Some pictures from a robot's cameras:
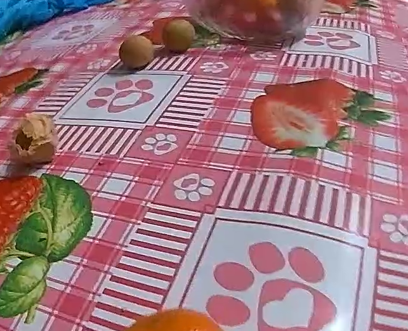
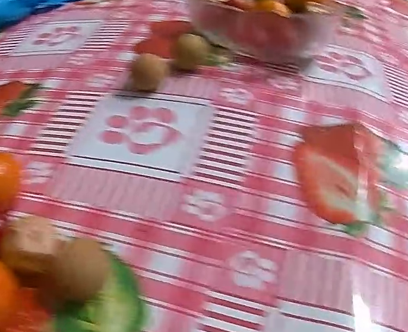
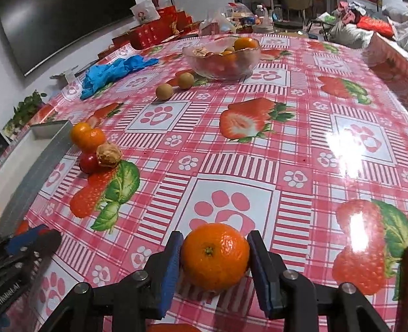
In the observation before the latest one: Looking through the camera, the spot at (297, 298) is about 15 cm away.
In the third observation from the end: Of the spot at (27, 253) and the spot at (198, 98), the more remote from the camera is the spot at (198, 98).
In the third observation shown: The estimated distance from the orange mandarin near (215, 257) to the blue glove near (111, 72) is 48 cm.
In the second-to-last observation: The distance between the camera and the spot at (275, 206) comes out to 18 cm.
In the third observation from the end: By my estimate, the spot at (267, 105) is 23 cm from the camera.
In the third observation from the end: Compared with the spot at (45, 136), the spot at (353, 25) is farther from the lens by 13 cm.
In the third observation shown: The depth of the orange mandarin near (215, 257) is 9 cm.
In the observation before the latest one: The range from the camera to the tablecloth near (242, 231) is 17 cm.
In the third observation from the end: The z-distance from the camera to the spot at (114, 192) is 18 cm.
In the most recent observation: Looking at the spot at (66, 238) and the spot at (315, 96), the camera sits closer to the spot at (66, 238).
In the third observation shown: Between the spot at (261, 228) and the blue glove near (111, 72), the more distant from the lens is the blue glove near (111, 72).
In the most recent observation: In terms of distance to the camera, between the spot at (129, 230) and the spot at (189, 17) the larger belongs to the spot at (189, 17).
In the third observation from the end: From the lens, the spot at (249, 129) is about 21 cm away.
